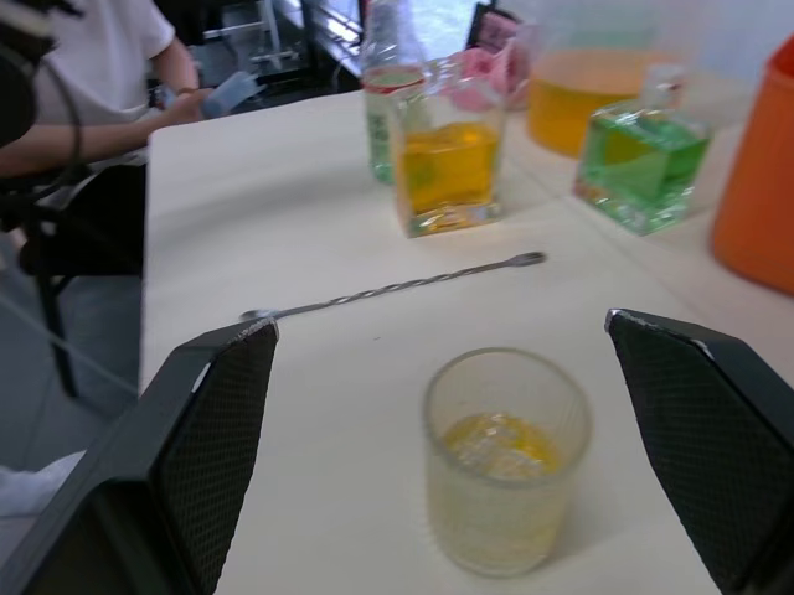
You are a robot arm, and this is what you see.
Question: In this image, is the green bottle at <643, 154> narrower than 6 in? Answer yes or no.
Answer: Yes

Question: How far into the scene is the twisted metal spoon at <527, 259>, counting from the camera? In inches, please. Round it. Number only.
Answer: 16

